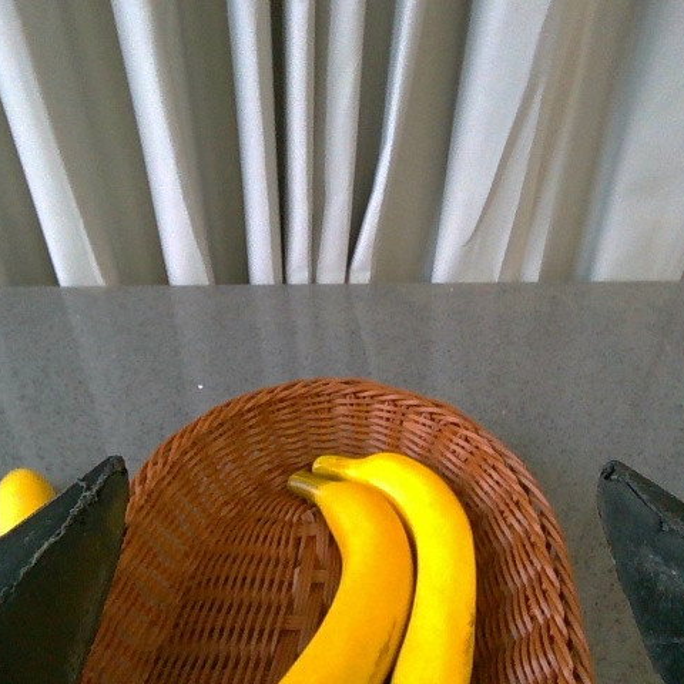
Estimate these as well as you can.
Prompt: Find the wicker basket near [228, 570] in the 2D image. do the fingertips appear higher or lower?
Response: In the 2D image, the fingertips appear higher than the wicker basket near [228, 570].

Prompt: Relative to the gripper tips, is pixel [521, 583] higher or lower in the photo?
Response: Pixel [521, 583] is lower in the photo.

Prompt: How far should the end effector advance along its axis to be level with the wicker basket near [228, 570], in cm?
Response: To be level with the wicker basket near [228, 570], the gripper must still advance 14.9 cm.

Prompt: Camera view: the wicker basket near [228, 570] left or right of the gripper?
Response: Aligning the TCP with the wicker basket near [228, 570] requires a shift to the left.

